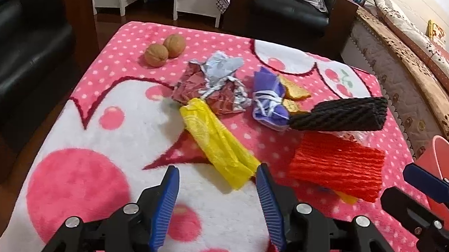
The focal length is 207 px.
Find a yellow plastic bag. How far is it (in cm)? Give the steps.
Pixel: (217, 144)
Opposite edges: (204, 153), (229, 130)
Apparent span = √((229 - 204)² + (153 - 130)²) = 34 px
Actual span ≈ 3.0 cm
Depth = focal length · actual span / apparent span = 207 · 3.0 / 34 = 18.3 cm
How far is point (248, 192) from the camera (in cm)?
17.6
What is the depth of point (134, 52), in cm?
28.7
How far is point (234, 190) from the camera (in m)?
0.18
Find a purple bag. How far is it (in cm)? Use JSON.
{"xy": [269, 100], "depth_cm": 23.3}
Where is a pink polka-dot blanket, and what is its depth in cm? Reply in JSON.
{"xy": [116, 151], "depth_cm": 18.3}
